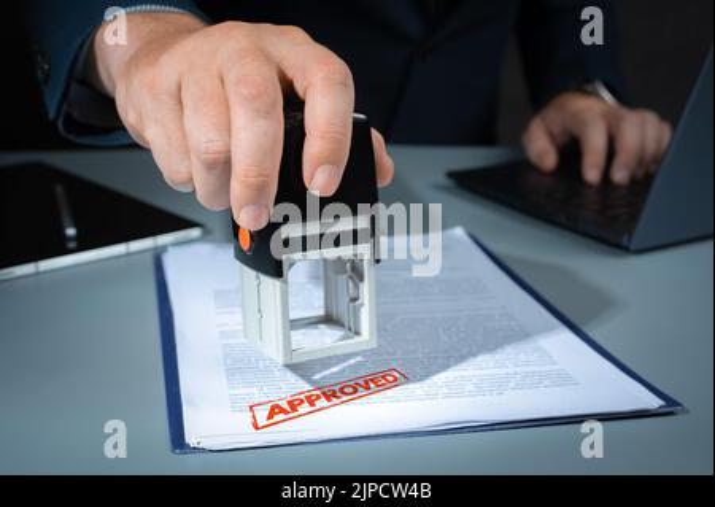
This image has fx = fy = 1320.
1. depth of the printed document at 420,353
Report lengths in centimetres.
Approximately 60.0 centimetres.
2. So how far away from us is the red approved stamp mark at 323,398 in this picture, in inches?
I'd say 22.0 inches.
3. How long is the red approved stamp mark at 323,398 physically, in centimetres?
It comes to about 6.7 centimetres.
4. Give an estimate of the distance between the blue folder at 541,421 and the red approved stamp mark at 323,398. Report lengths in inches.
Close to 3.6 inches.
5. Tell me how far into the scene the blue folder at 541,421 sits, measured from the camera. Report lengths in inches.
About 21.4 inches from the camera.
